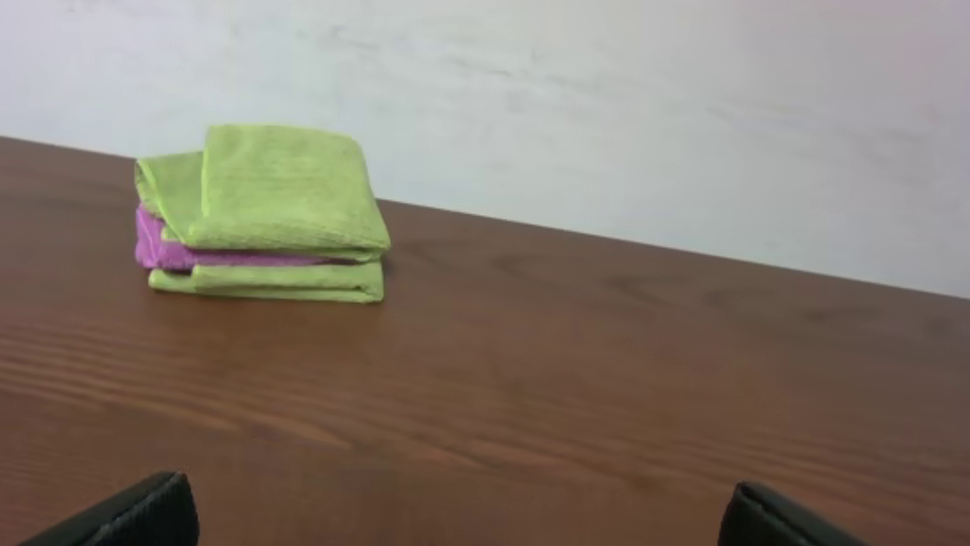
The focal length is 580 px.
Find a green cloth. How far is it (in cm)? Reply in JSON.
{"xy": [341, 283], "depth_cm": 43.1}
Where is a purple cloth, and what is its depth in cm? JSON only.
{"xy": [161, 255], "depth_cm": 38.4}
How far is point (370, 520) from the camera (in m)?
0.282
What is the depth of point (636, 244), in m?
0.624
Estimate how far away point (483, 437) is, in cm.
34.2
